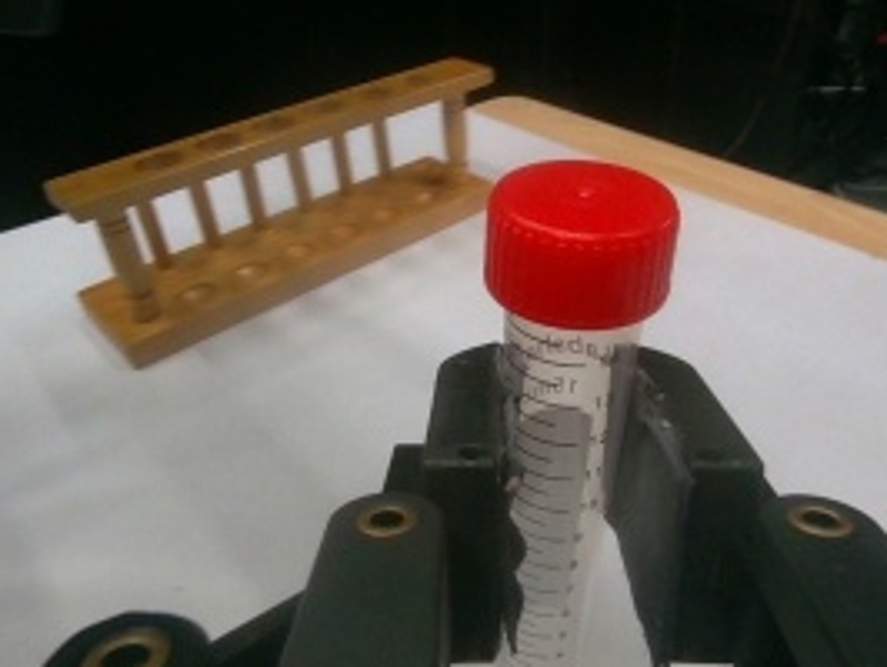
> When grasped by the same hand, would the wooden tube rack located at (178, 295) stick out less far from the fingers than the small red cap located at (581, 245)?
No.
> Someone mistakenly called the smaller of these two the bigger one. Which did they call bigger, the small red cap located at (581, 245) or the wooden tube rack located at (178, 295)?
The small red cap.
